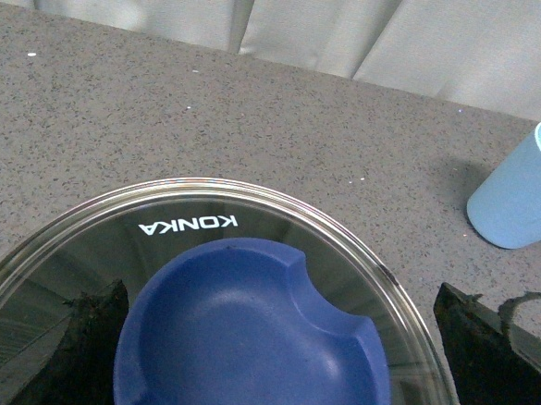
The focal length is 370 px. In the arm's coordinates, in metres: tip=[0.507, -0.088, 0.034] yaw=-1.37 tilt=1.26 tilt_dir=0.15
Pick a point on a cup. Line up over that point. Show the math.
Cup: at (505, 205)
Spot straight below the gripper: (282, 294)
Offset right in the picture ~ 0.204 m
Offset up in the picture ~ 0.145 m
Picture right, in the arm's axes = (cos(yaw), sin(yaw)) = (cos(-1.37), sin(-1.37)) = (0.199, -0.980)
Picture up, in the arm's axes = (-sin(yaw), cos(yaw)) = (0.980, 0.199)
Move = offset right * picture right + offset up * picture up = 0.204 * (0.199, -0.980) + 0.145 * (0.980, 0.199) = (0.183, -0.171) m
Target = tip + move = (0.507, -0.088) + (0.183, -0.171) = (0.690, -0.259) m
Distance to move = sqrt(0.183**2 + (-0.171)**2) = 0.250 m
Lined up before the move (within 0.02 m)? 0.250 >= 0.02, so no
